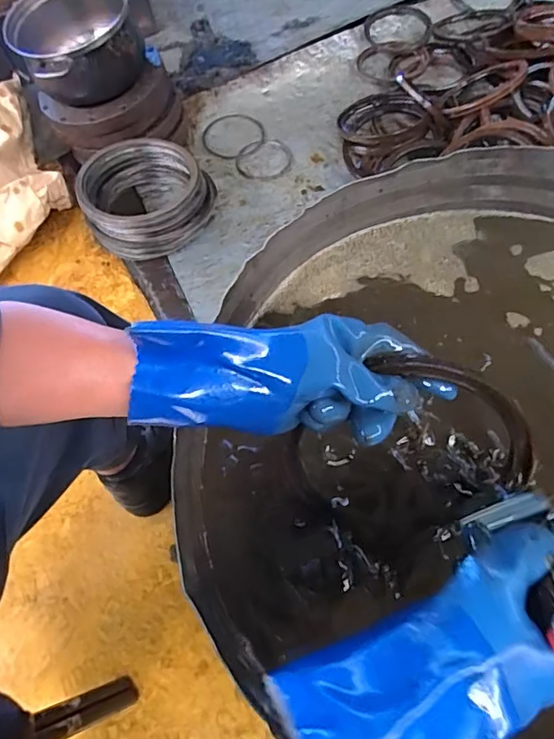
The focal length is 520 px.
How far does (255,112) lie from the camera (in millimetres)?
1053

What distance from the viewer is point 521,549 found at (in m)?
0.327

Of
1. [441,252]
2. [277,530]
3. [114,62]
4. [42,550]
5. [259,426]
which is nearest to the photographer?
[259,426]

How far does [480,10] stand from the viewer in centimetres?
114.8

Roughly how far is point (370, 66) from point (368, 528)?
1.046 meters

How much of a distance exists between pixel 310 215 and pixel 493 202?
0.221 metres

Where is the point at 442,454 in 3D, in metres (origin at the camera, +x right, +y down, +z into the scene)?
(0.150, 0.076, 0.474)

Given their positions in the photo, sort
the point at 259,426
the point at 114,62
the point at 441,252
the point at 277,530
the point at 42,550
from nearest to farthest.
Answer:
the point at 259,426 < the point at 277,530 < the point at 441,252 < the point at 42,550 < the point at 114,62

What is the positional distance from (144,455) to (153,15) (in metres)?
1.137

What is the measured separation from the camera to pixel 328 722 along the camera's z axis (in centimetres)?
26.0

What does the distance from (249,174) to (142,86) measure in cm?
24.3

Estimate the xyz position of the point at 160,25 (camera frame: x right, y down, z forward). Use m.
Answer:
(-0.287, -0.849, 1.229)

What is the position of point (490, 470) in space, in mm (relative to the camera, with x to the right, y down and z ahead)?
(191, 89, 469)

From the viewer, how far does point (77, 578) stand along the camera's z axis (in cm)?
75.1

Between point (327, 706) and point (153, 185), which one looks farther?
point (153, 185)

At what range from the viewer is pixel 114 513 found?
77.6cm

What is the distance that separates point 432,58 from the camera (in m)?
1.103

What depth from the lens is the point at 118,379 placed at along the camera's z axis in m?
0.341

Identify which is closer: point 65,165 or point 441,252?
point 441,252

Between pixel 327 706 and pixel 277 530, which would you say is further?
pixel 277 530

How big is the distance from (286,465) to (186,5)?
1.323 m

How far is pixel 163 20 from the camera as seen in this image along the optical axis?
4.144 feet
